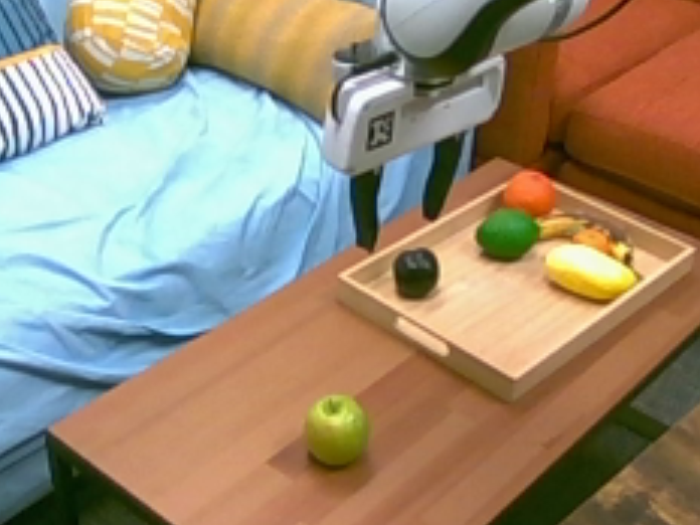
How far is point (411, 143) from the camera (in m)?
1.063
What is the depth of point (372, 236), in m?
1.103
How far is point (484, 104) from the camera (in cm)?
111.1
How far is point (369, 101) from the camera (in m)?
0.997
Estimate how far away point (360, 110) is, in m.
0.995
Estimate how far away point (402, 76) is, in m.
1.014
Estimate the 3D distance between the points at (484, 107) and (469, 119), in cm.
2.1
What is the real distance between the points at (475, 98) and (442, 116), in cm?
4.5
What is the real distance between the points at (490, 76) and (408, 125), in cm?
10.6
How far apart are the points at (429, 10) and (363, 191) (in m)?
0.251
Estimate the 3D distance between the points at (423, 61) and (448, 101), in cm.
19.5
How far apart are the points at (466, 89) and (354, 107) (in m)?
0.144
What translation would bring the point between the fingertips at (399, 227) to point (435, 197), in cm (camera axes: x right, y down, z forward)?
3.5, -2.9, 0.8
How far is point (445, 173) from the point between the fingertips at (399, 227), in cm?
6.6
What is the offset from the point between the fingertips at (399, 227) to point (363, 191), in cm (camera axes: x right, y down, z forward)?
-3.9, -2.9, -6.7
